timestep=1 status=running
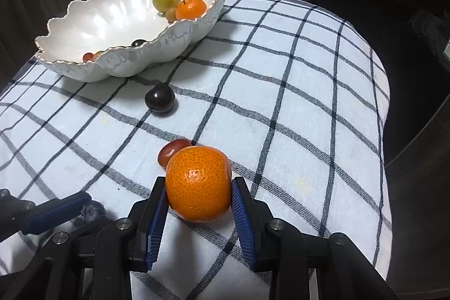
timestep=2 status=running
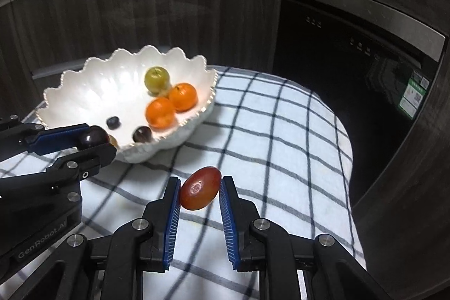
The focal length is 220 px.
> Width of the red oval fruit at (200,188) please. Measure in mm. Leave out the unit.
19
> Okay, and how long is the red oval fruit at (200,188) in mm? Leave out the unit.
29
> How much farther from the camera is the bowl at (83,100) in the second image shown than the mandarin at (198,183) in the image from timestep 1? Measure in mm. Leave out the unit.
257
